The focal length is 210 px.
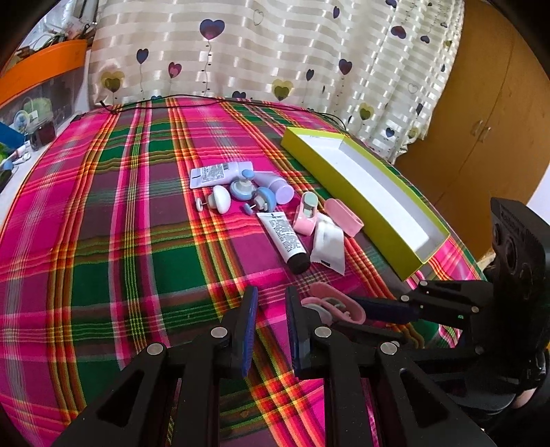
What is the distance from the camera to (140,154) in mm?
227

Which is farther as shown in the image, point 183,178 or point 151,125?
point 151,125

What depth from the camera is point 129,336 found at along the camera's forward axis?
0.340ft

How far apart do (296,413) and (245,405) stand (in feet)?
0.109

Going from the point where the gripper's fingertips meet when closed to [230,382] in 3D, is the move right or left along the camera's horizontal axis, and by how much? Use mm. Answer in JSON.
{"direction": "left", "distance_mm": 26}

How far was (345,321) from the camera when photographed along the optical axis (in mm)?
135

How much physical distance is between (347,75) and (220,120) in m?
0.577

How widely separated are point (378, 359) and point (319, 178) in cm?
25.1

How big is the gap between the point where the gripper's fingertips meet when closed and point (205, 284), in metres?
0.052

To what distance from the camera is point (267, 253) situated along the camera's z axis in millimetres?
180

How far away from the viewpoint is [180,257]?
15.4cm

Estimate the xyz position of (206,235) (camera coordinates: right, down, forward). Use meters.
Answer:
(-0.058, -0.001, 0.174)

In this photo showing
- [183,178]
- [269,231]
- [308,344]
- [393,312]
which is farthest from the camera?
[183,178]

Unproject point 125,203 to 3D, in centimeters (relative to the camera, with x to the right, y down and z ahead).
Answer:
(-14.7, -3.3, 17.2)

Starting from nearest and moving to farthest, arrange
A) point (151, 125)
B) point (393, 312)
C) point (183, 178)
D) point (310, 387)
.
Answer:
point (310, 387) → point (393, 312) → point (183, 178) → point (151, 125)

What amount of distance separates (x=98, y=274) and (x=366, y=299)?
0.688 feet

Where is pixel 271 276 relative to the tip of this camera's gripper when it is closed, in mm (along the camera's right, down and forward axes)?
(-1, -3, 35)

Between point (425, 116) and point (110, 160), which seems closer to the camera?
point (110, 160)

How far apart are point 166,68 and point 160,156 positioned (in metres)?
0.401

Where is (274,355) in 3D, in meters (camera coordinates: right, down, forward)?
(0.000, 0.078, 0.124)

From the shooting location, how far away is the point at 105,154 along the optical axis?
0.211m

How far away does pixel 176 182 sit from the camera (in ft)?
0.687

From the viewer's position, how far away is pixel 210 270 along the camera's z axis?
15.5 centimetres

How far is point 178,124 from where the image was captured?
0.307 meters

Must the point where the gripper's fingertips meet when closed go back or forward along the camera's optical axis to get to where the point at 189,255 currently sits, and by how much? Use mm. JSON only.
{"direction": "forward", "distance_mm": 27}

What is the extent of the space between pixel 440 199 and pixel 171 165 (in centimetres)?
119.3
